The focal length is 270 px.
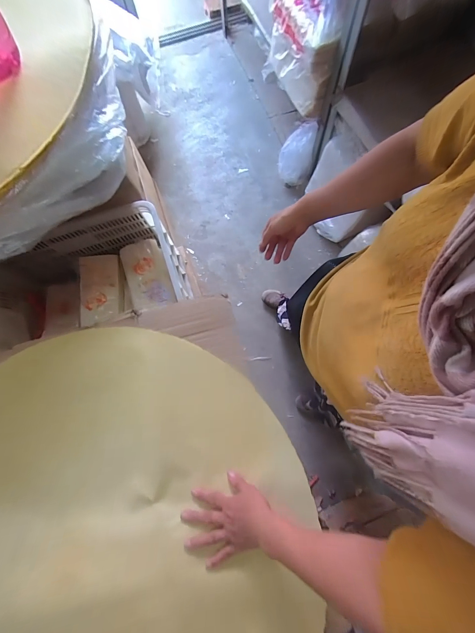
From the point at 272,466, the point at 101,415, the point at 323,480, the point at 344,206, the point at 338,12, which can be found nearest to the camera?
the point at 344,206

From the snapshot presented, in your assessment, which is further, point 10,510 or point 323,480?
point 323,480

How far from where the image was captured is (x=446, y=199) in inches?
8.46

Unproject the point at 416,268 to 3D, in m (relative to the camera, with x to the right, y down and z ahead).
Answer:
(0.164, -0.045, 0.235)

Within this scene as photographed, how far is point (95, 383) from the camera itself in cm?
63.2

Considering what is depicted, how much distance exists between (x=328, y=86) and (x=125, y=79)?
3.289 ft

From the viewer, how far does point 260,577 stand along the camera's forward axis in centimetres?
45.9

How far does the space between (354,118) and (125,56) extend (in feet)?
3.536

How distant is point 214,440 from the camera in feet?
1.909

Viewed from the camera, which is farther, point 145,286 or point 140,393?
point 145,286

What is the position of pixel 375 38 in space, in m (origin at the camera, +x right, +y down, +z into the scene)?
(0.455, -0.918, 0.828)

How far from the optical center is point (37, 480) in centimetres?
57.2

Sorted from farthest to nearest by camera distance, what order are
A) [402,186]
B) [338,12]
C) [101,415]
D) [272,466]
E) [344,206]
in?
[338,12], [101,415], [272,466], [344,206], [402,186]

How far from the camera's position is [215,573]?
0.467m

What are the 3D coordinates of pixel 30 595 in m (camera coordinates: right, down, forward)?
(-0.327, 0.445, 0.480)

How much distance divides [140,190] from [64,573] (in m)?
1.168

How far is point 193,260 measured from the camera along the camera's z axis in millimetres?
1467

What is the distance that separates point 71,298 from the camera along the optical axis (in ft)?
3.734

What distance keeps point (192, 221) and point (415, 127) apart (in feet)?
4.269

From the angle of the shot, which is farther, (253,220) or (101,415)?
(253,220)

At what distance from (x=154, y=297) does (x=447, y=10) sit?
135.4cm

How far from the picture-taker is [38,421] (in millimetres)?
614

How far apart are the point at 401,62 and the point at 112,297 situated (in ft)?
4.382
